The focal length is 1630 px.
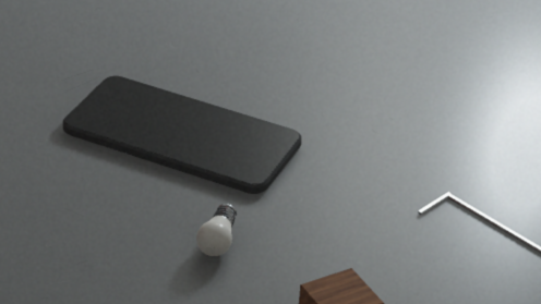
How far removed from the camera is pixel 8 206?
3.484ft

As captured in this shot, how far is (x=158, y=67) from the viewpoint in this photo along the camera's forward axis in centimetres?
120.9

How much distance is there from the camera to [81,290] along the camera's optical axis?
99.9 centimetres

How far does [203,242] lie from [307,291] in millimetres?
94

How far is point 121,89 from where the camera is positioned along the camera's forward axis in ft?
3.826

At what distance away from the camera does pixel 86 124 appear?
3.702 ft

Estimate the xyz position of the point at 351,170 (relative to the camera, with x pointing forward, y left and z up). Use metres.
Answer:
(1.117, -0.056, -0.013)

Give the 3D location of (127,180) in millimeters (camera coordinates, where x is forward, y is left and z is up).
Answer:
(1093, 96, -19)

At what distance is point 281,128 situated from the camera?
113.9cm

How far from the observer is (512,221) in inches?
42.58

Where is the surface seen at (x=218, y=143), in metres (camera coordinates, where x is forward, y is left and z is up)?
(1.120, 0.036, 0.006)

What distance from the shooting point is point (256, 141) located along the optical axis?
44.28 inches

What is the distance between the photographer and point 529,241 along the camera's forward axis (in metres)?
1.061
